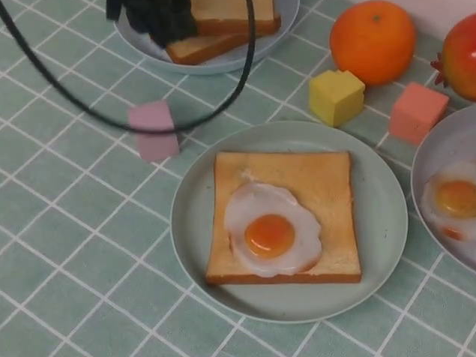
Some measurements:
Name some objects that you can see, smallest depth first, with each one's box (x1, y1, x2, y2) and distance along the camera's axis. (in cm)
fried egg: [223, 182, 322, 278]; 51.7 cm
gray plate: [170, 122, 408, 323]; 55.0 cm
bread slice: [206, 152, 362, 285]; 55.2 cm
orange block: [389, 82, 449, 146]; 57.3 cm
pink block: [128, 100, 179, 163]; 57.4 cm
yellow block: [309, 70, 365, 128]; 58.3 cm
orange fruit: [329, 0, 416, 86]; 59.5 cm

